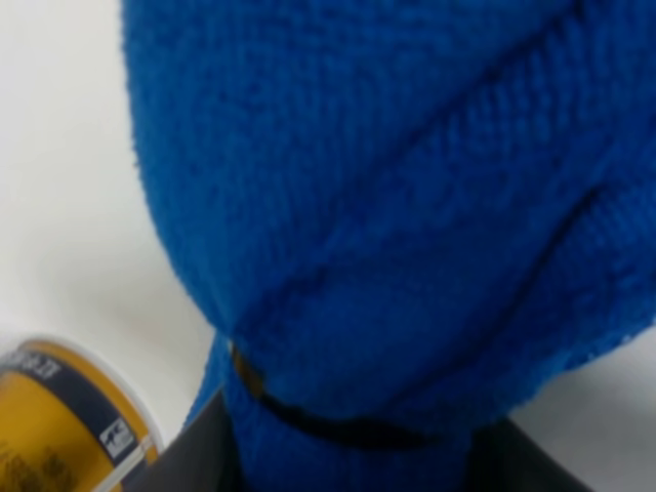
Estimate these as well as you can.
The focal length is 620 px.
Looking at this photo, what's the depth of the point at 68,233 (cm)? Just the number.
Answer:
19.2
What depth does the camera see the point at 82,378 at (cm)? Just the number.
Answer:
19.9
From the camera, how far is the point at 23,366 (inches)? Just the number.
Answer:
7.8
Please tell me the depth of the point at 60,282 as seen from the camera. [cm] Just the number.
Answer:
20.3
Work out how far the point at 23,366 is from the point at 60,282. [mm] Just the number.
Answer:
28
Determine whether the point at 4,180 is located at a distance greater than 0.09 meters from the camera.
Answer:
yes
